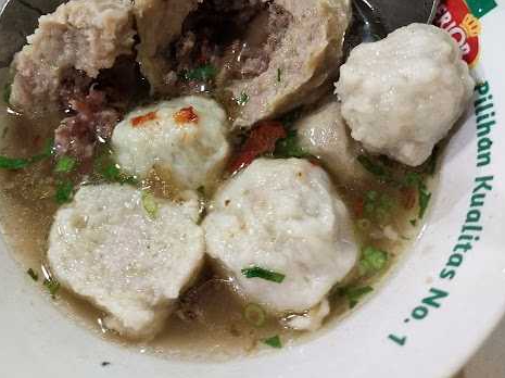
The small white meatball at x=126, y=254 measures 40 mm across.
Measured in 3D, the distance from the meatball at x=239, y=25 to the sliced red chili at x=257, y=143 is 41 mm.
